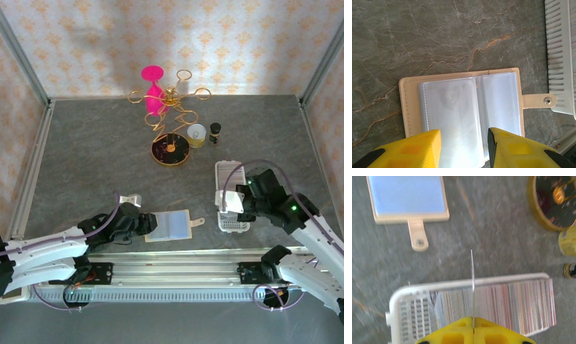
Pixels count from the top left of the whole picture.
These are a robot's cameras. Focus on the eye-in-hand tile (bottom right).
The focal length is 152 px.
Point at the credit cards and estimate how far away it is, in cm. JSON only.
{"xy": [512, 300], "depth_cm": 23.0}
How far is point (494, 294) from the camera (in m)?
0.217
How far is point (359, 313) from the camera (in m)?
0.194
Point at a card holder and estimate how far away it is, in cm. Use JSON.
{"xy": [408, 196], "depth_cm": 21.5}
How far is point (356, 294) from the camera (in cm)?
19.3
